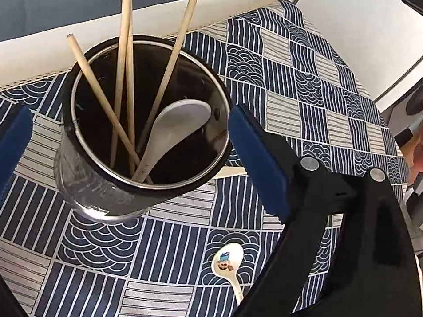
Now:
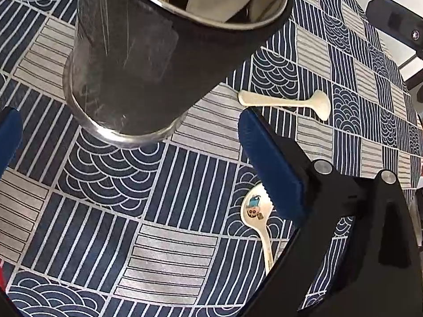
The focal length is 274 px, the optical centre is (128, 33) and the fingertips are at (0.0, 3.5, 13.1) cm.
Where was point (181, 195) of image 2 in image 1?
[159, 257]
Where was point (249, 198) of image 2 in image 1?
[219, 254]
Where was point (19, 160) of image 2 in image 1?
[24, 238]
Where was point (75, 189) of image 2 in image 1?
[72, 258]
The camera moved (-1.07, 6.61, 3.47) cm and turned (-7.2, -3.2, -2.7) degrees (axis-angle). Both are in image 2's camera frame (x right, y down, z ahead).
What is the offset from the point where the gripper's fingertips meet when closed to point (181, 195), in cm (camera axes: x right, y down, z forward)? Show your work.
Same point in image 1: (159, 257)
Lens distortion: too large to triangulate
Estimated depth ≈ 20.0 cm
Right of the camera ≈ 4.5 cm
Down from the camera ≈ 13.8 cm
Offset = (right, down, depth) - fingertips = (4.5, 13.8, 20.0) - (0.0, 3.5, 13.1) = (4.5, 10.3, 6.9) cm
If I closed now, would that point be between the fingertips? no
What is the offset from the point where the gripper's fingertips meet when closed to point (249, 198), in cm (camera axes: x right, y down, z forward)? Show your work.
Same point in image 1: (219, 254)
Lens distortion: large, but it has little effect on this depth
With the camera's turn undone = (219, 254) rotated by (7.2, 3.2, 2.7) degrees = (218, 209)
Disparity in x = 218 - 249 = -31 px
Pixels from centre = 218 - 128 = 90 px
Depth = (focal length × move right - pixels from centre × move ahead) / disparity = (274 × (-1.07) - 90 × 3.47) / (-31) = (-293.18 - 312.3) / (-31) = -605.48 / (-31) = 19.5 cm
Right of the camera ≈ 10.8 cm
Down from the camera ≈ 14.8 cm
Offset = (right, down, depth) - fingertips = (10.8, 14.8, 19.5) - (0.0, 3.5, 13.1) = (10.8, 11.3, 6.4) cm
If I closed now, would that point be between the fingertips? no
